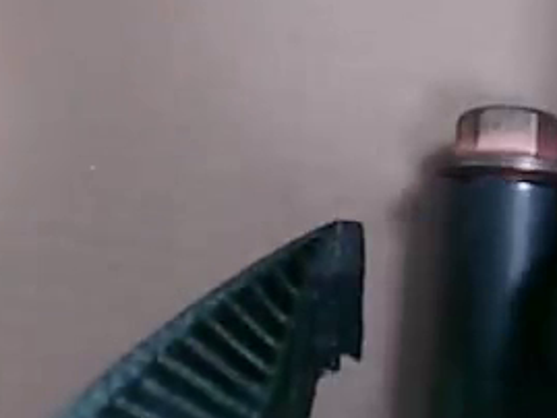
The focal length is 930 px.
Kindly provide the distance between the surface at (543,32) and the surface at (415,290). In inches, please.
About 1.8 inches.
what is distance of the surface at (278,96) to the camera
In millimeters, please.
Roughly 154 millimeters from the viewpoint.
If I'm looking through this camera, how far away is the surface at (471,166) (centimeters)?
I'd estimate 12.8 centimeters.
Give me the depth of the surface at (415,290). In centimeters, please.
Around 14.6 centimeters.
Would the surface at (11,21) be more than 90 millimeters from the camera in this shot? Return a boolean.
True
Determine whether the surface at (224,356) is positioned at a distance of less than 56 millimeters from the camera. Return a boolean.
False
